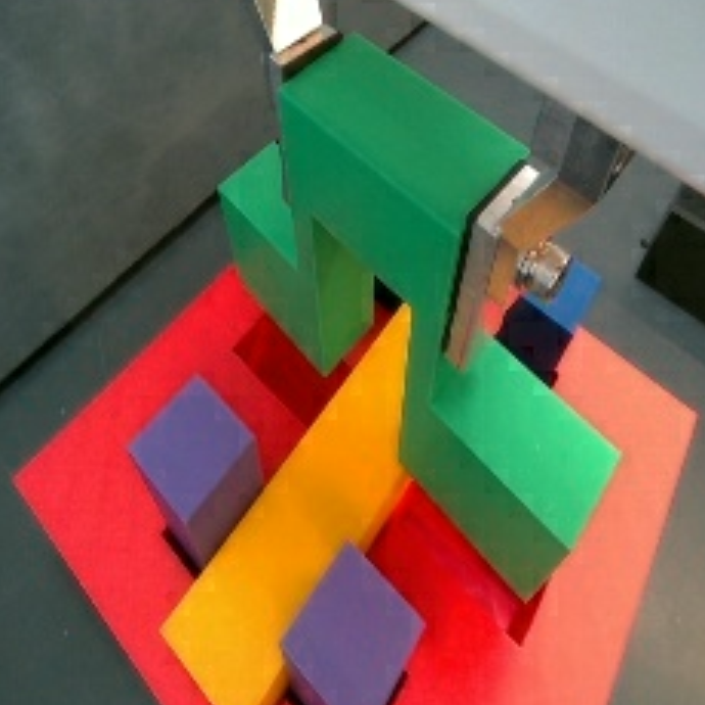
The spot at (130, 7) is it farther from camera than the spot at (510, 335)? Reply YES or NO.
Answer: YES
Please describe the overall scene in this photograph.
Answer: A metal gripper holds a green, arch-shaped block with a stepped foot on each side, above a red base with recesses cut into it. A yellow-orange bar runs under the arch, with two purple blocks on either side of it and a blue block farther back. The base rests on a dark grey surface.
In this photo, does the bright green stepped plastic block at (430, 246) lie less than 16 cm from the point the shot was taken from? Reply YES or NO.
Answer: YES
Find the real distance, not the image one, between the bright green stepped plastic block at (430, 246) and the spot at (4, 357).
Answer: approximately 28.5 cm
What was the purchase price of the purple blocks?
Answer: The photograph cannot reveal their price.
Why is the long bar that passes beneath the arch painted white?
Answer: The long bar beneath the arch is not white; it is yellow-orange.
